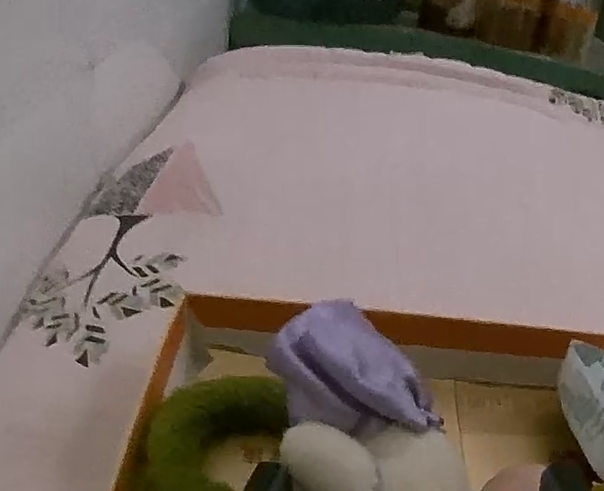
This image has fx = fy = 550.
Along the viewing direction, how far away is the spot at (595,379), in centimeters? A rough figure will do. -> 17
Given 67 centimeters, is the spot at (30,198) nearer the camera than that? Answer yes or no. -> Yes
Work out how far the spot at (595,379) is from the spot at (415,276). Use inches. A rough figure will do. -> 5
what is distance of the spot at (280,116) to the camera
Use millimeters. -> 436
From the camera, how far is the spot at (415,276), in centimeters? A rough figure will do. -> 27
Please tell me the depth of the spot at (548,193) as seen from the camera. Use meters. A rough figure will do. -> 0.36
